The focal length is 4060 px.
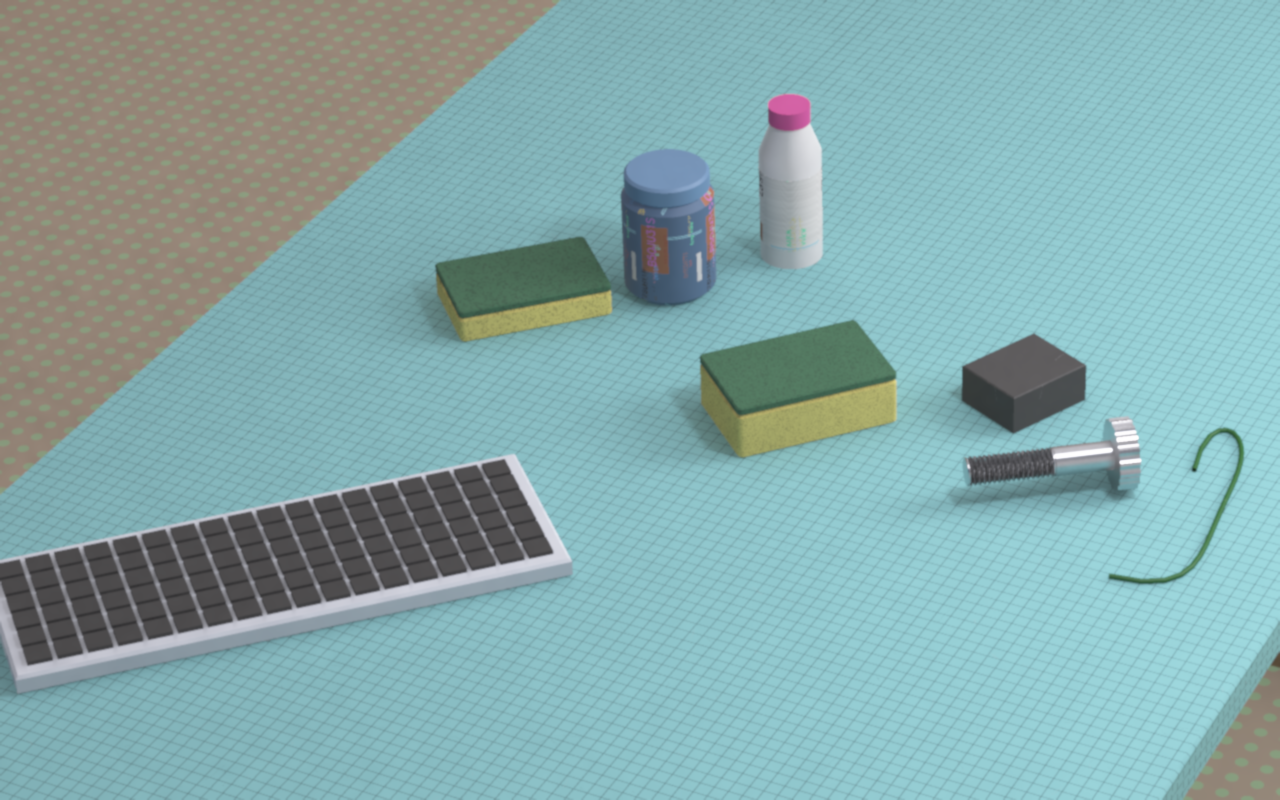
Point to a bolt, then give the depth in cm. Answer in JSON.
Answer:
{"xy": [1066, 460], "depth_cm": 262.6}

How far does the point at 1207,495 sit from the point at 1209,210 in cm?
36.4

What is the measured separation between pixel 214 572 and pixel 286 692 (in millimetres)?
122

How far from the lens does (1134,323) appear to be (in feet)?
9.241

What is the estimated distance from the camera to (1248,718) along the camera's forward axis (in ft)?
12.397

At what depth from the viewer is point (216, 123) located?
4800 millimetres

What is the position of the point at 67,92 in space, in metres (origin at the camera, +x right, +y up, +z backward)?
(-0.687, 0.369, -4.876)

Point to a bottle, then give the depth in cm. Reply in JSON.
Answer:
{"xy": [790, 186], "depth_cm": 285.5}

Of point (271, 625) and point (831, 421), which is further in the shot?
point (831, 421)

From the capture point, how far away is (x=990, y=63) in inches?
123.52

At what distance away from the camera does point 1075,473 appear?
2.634 metres

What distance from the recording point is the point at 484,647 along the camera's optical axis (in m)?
2.528

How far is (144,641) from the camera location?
99.32 inches

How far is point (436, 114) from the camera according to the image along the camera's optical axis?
122.07 inches

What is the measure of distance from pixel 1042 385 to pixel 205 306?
75.06 inches

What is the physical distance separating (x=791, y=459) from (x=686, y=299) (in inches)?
8.06

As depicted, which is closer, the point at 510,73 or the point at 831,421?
the point at 831,421

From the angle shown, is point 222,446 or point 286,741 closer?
point 286,741

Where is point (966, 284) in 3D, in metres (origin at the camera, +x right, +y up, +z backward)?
(0.231, 0.082, -2.867)
